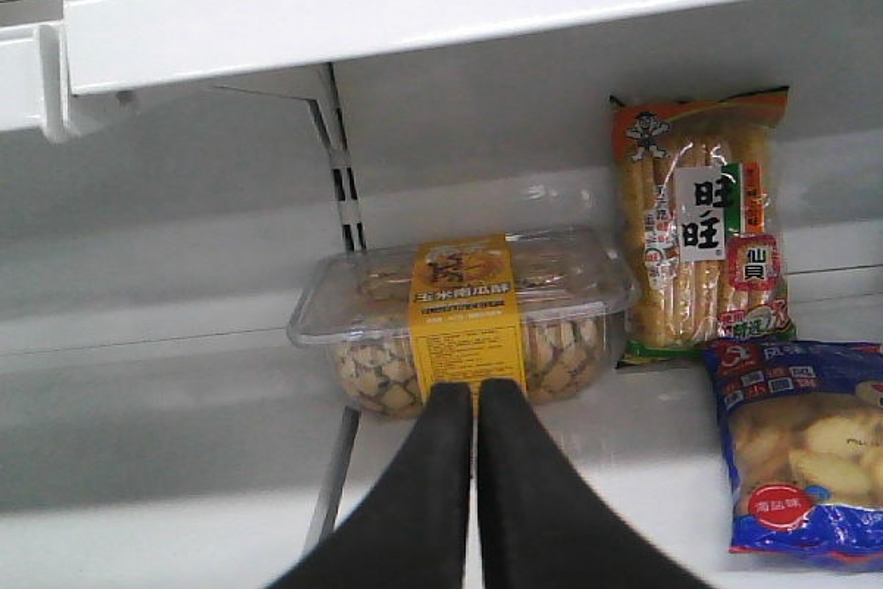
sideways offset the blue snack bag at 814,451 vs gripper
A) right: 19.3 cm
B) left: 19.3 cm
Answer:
A
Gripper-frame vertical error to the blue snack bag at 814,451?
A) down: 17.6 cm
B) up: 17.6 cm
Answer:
A
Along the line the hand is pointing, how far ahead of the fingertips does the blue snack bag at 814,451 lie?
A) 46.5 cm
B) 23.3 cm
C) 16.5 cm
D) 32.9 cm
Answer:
B
